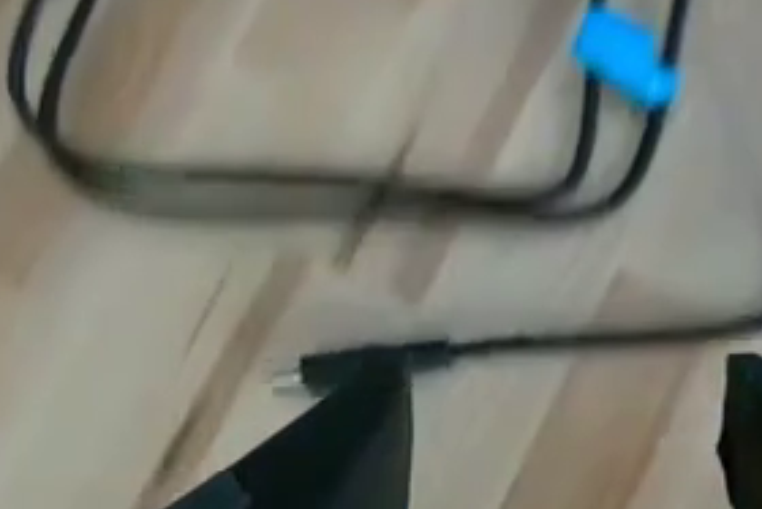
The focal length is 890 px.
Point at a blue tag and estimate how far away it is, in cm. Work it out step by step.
Pixel: (624, 55)
Endpoints: (580, 24), (676, 91)
Size in the image = sqrt((676 - 580)^2 + (91 - 24)^2) = 117 px
Physical size: about 3.3 cm
Distance = focal length * physical size / size in the image = 890 * 3.3 / 117 = 25.1 cm
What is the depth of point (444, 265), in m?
0.245
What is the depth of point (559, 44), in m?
0.257
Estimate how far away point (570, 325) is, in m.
0.240
